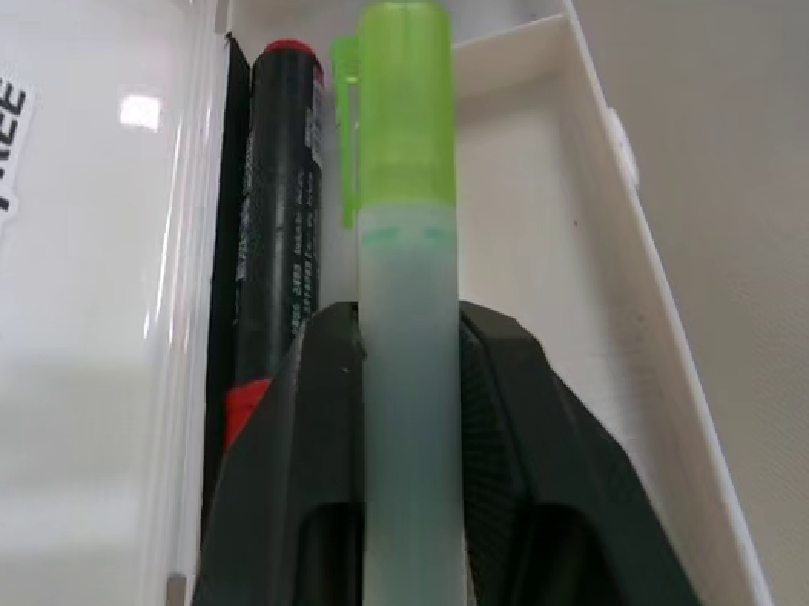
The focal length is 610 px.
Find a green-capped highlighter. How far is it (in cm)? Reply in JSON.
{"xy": [398, 59], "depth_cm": 9.7}
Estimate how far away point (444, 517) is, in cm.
8.1
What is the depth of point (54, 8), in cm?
14.1
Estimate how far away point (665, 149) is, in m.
0.127
